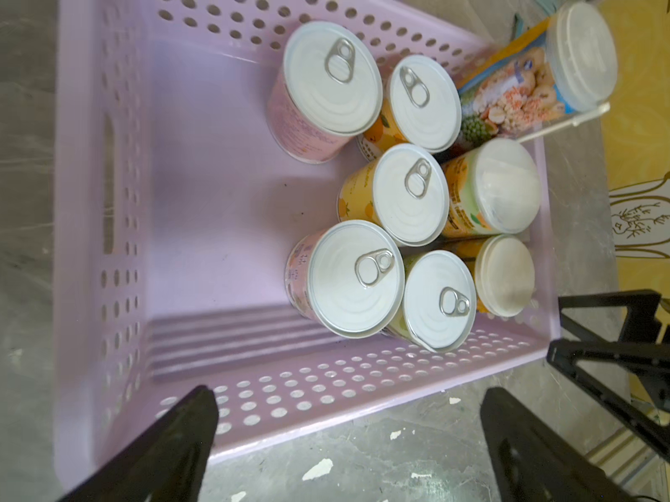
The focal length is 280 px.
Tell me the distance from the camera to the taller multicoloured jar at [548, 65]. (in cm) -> 18.0
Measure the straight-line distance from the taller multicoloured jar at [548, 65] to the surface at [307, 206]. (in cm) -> 19.7
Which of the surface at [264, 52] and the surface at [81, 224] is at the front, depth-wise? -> surface at [81, 224]
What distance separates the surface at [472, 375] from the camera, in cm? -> 20.8
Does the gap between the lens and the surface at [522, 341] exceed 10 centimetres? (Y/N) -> Y
